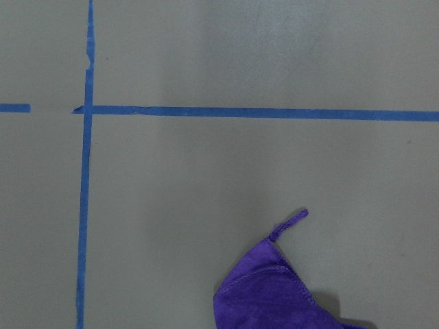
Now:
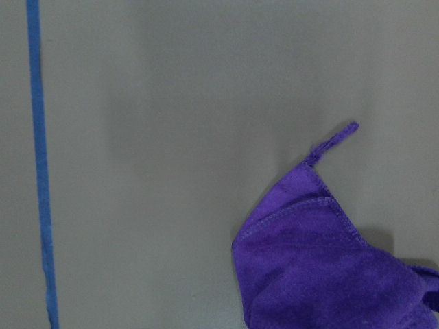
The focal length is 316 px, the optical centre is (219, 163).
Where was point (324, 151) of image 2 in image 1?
[282, 230]
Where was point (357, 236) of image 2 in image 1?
[309, 297]
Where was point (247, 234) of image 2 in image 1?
[224, 290]
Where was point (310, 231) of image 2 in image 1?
[272, 291]
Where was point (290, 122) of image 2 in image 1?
[258, 207]
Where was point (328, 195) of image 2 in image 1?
[285, 264]
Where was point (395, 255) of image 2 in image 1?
[341, 315]
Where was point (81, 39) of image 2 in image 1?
[118, 144]
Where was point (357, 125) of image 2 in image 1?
[306, 212]
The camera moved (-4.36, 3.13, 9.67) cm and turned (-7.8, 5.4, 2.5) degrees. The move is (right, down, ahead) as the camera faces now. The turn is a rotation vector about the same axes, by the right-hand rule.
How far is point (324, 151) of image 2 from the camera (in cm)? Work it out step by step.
In image 1: (282, 230)
Lens distortion: small
With the camera's turn undone = (282, 230) rotated by (7.8, -5.4, -2.5) degrees = (252, 183)
Disparity in x = 252 - 324 = -72 px
Pixels from centre = 252 - 219 = 33 px
Depth = (focal length · move right - pixels from centre · move ahead) / disparity = (316 · (-4.36) - 33 · 9.67) / (-72) = (-1377.76 - 319.11) / (-72) = -1696.87 / (-72) = 23.6 cm
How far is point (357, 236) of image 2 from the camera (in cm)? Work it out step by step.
In image 1: (309, 297)
Lens distortion: small
With the camera's turn undone = (309, 297) rotated by (7.8, -5.4, -2.5) degrees = (279, 243)
Disparity in x = 279 - 357 = -78 px
Pixels from centre = 279 - 219 = 60 px
Depth = (focal length · move right - pixels from centre · move ahead) / disparity = (316 · (-4.36) - 60 · 9.67) / (-78) = (-1377.76 - 580.2) / (-78) = -1957.96 / (-78) = 25.1 cm
